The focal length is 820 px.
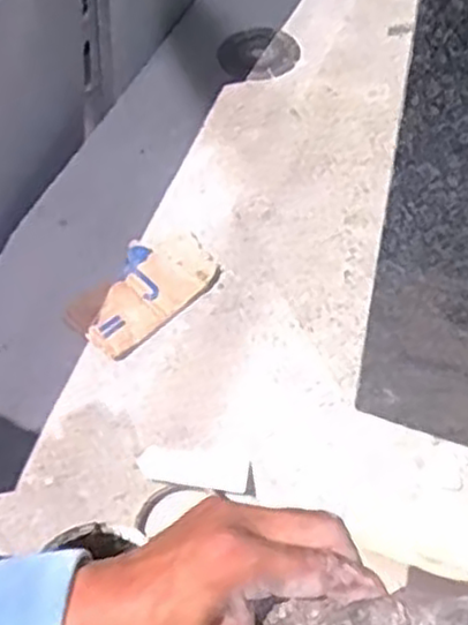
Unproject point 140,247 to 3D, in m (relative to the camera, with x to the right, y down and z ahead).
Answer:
(-0.101, -0.070, 0.889)

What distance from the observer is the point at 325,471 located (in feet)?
2.456

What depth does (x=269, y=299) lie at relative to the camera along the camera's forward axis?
0.862m

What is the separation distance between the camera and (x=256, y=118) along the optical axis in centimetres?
105.0

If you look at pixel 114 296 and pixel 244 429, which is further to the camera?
pixel 114 296

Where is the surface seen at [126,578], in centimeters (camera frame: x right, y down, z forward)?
(-4.6, 11.3, 34.8)

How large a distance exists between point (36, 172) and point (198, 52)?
0.324 metres

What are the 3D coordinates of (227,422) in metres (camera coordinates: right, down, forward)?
(-0.006, 0.105, 0.776)

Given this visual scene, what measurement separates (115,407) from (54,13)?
1.374ft

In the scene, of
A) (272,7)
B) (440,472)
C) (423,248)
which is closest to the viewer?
(423,248)

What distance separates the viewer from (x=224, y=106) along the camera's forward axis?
1.062 metres

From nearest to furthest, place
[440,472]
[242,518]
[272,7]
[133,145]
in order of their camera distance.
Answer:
1. [242,518]
2. [440,472]
3. [133,145]
4. [272,7]

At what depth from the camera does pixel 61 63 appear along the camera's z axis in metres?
0.922

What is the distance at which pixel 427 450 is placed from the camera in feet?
2.470

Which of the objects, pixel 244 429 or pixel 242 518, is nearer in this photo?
pixel 242 518

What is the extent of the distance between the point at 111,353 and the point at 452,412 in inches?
13.18

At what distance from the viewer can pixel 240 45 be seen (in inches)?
45.28

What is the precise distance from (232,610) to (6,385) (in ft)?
1.736

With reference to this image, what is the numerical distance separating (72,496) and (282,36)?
71.4 cm

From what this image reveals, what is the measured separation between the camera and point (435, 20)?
0.426m

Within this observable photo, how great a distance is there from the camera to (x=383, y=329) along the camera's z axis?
657 millimetres

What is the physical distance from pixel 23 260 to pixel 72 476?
25.4 cm
